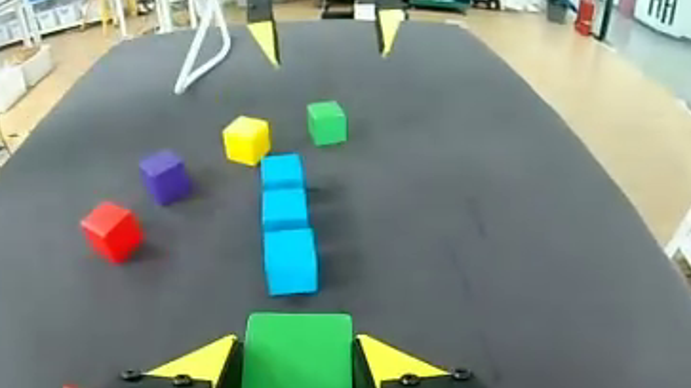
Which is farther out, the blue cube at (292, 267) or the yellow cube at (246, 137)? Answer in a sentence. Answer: From the camera's viewpoint, the farther of the blue cube at (292, 267) and the yellow cube at (246, 137) is the yellow cube.
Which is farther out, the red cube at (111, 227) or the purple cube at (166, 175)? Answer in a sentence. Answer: From the camera's viewpoint, the farther of the red cube at (111, 227) and the purple cube at (166, 175) is the purple cube.
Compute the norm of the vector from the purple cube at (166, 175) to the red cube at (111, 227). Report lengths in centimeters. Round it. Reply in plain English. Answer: Straight-line distance, the purple cube at (166, 175) to the red cube at (111, 227): 7 cm.
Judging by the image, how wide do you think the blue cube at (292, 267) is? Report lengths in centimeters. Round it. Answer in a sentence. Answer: The width of the blue cube at (292, 267) is 3 cm.
